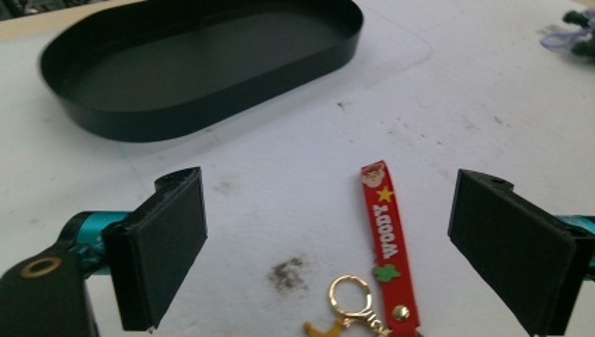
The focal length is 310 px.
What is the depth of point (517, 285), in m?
0.072
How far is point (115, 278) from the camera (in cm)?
6.4
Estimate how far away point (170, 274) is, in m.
0.076
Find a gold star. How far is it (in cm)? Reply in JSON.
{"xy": [385, 193], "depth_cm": 19.3}
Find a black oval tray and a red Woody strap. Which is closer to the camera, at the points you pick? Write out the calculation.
Black oval tray: at (160, 66), depth ~ 28.0 cm
Red Woody strap: at (390, 270), depth ~ 17.3 cm
Depths: 17.3 < 28.0
Answer: red Woody strap
